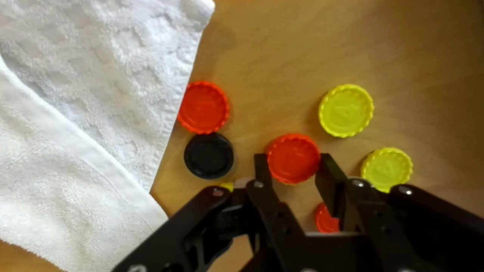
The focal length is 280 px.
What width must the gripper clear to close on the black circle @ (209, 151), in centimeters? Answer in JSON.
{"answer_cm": 3.1}
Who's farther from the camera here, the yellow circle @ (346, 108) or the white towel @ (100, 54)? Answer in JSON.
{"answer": "yellow circle"}
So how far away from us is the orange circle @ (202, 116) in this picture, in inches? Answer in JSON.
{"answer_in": 6.5}
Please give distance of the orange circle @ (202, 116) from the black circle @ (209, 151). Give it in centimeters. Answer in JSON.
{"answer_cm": 2.3}
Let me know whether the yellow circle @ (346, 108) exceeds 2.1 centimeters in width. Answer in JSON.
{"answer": true}
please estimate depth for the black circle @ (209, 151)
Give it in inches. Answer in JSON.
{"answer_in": 6.9}
